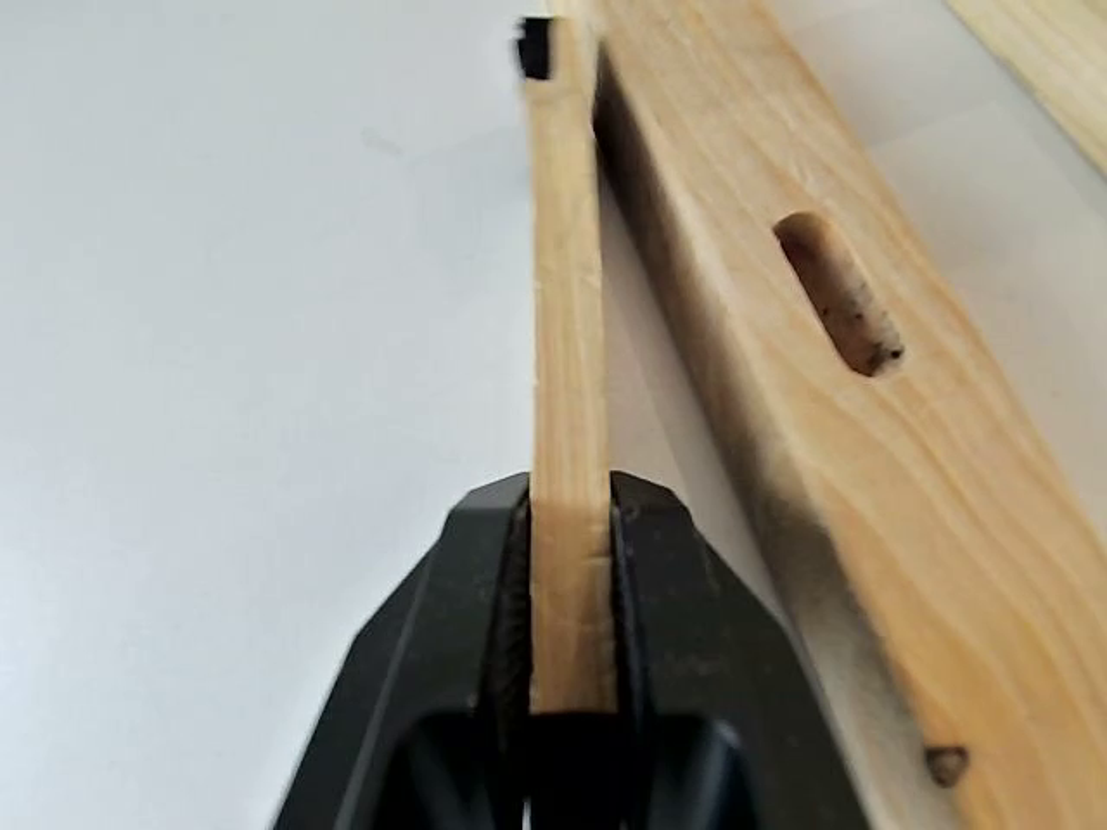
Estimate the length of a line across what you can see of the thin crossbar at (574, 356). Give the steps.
Real size ~ 1.1 cm
Opposite edges: (534, 357), (604, 356)
Apparent size = sqrt((604 - 534)**2 + (357 - 356)**2) = 70 px
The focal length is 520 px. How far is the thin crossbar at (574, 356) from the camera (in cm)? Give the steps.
Depth = focal length * real size / apparent size = 520 * 1.1 / 70 = 8.2 cm
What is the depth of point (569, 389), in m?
0.081
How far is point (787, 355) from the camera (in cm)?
8.1
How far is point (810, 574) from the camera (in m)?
0.077
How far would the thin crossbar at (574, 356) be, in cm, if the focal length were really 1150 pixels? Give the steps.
Depth = focal length * real size / apparent size = 1150 * 1.1 / 70 = 18.1 cm
